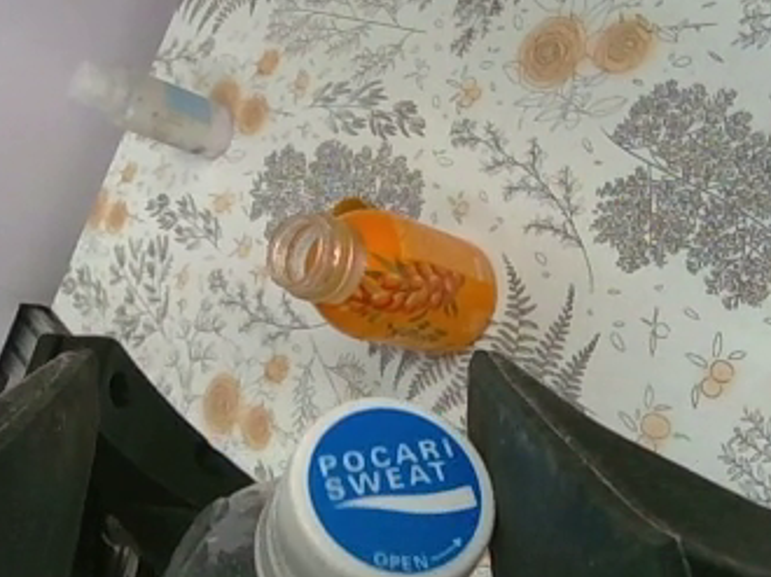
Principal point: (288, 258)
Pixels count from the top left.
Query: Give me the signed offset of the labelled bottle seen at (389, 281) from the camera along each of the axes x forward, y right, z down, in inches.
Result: (16.4, 1.8, 0.4)
